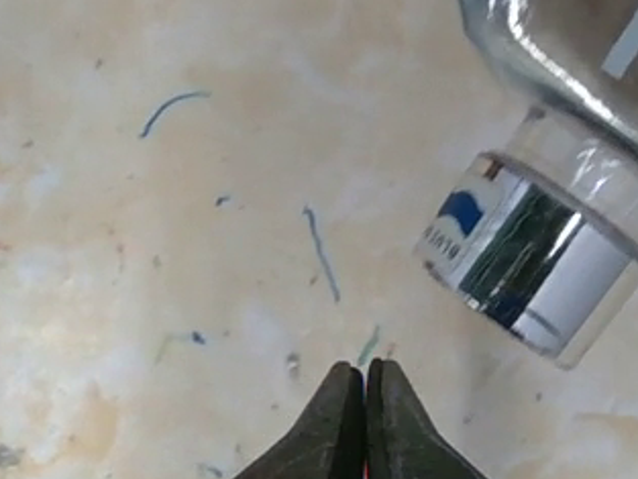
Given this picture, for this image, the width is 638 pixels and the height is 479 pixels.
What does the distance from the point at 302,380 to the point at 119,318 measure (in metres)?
0.051

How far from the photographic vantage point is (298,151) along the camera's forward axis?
22.2 cm

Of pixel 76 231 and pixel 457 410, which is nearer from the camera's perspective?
pixel 457 410

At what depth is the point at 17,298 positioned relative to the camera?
0.791 feet

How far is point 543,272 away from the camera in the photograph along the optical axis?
0.431 ft

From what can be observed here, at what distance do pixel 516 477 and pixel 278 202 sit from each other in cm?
8.9

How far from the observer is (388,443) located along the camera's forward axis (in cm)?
10.3

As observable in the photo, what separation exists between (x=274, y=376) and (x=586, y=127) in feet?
0.387

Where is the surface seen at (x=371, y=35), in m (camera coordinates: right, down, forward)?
(0.013, -0.050, 0.218)

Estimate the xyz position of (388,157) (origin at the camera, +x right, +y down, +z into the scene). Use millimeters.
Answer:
(17, -20, 216)

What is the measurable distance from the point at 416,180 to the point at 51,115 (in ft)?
0.325

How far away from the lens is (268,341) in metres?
0.223

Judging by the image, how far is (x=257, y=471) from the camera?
0.097m

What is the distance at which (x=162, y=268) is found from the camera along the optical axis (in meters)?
0.231

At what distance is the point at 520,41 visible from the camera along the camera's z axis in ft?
0.419

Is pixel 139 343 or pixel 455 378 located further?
pixel 139 343

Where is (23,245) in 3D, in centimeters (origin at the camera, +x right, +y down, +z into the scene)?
(-7.8, 0.2, 24.1)

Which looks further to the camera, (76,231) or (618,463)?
(76,231)

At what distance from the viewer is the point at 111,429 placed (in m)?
0.234

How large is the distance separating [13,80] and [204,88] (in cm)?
5.4

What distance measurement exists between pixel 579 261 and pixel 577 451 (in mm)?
89
